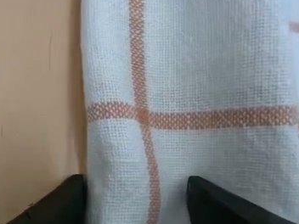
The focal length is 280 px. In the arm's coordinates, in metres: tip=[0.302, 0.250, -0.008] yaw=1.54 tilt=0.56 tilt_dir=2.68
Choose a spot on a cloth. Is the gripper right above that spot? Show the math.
Cloth: at (136, 184)
Going straight down, the gripper lands at: (139, 189)
Gap right in the image ≈ -0.005 m
Gap up in the image ≈ 0.002 m
Image right, in the arm's axes = (cos(yaw), sin(yaw)) = (cos(1.54), sin(1.54)) = (0.031, 1.000)
Image up, in the arm's axes = (-sin(yaw), cos(yaw)) = (-1.000, 0.031)
Move = gap right × image right + gap up × image up = -0.005 × (0.031, 1.000) + 0.002 × (-1.000, 0.031) = (-0.002, -0.005) m
Target = tip + move = (0.302, 0.250) + (-0.002, -0.005) = (0.300, 0.245) m
Distance to move = √((-0.002)² + (-0.005)²) = 0.005 m
Lined up (within 0.02 m)? 0.005 < 0.02, so yes
